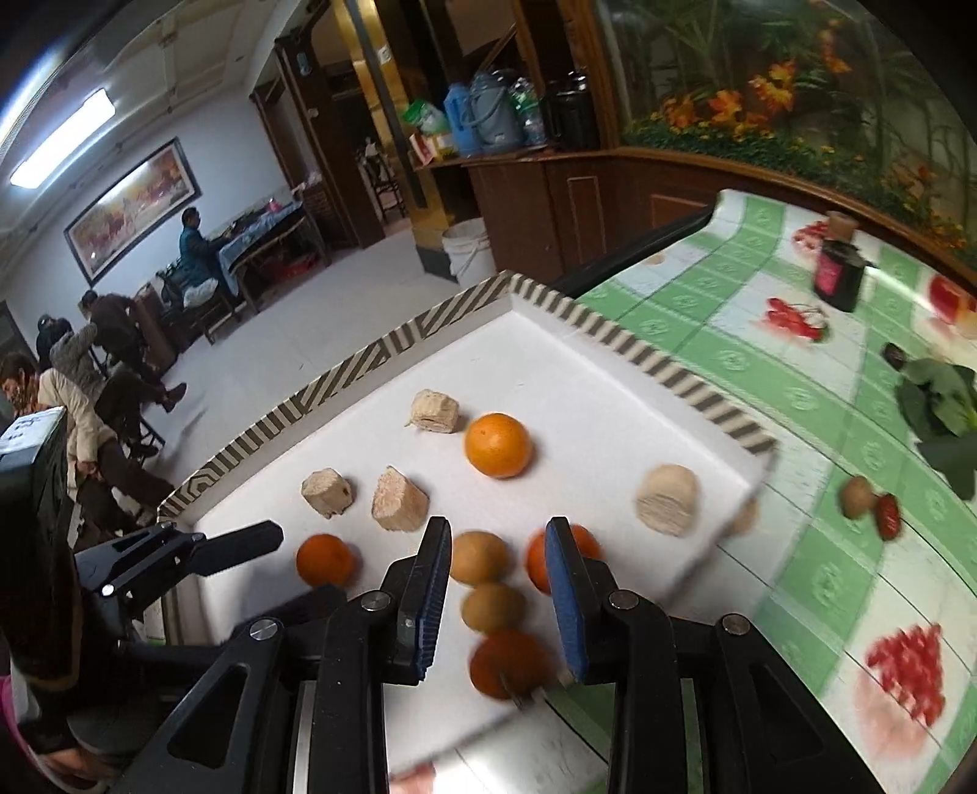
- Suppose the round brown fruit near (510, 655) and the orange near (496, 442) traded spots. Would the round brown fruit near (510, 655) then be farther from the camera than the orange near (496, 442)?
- Yes.
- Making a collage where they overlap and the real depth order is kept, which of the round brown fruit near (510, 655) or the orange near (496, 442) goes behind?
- The orange.
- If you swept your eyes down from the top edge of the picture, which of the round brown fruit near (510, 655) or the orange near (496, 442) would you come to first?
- The orange.
